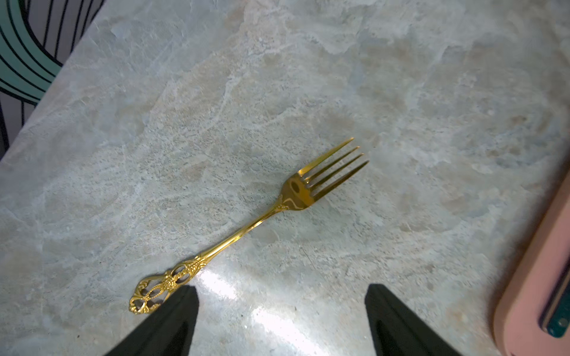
Robot self-check: advance 110 millimeters in gripper direction; still short of the gold fork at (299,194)?

No

is the gold fork on the gripper's right side

Yes

